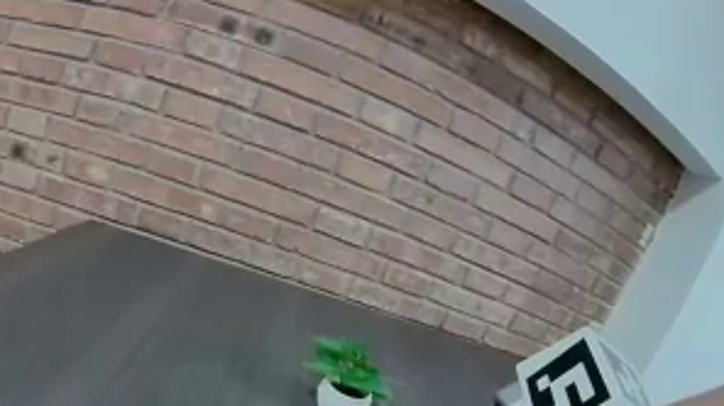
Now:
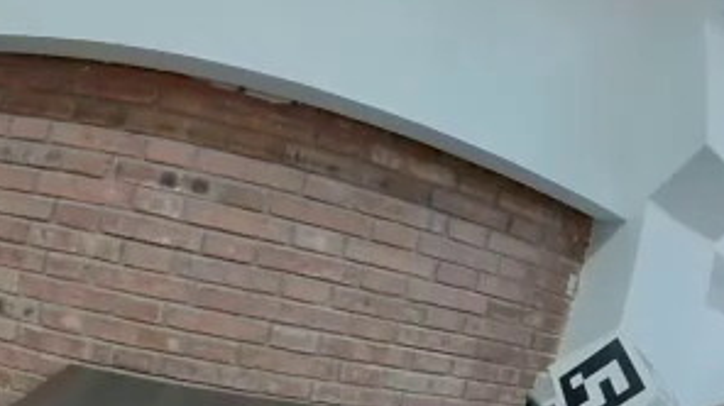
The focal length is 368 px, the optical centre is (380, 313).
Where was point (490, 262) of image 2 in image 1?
[570, 187]
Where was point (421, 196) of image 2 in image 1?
[512, 95]
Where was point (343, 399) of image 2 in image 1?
[383, 304]
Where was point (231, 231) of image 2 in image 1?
[291, 91]
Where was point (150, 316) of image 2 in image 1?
[185, 176]
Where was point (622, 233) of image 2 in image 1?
[713, 192]
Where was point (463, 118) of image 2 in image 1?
[579, 13]
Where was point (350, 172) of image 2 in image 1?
[438, 50]
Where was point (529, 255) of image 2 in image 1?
[612, 190]
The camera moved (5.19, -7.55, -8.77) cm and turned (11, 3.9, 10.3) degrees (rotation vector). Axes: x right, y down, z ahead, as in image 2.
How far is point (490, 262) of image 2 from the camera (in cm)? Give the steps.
Match in image 1: (570, 187)
Lens distortion: too large to triangulate
Estimated depth ≈ 95.6 cm
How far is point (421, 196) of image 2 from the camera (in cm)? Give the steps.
Match in image 1: (512, 95)
Lens distortion: too large to triangulate
Estimated depth ≈ 87.5 cm
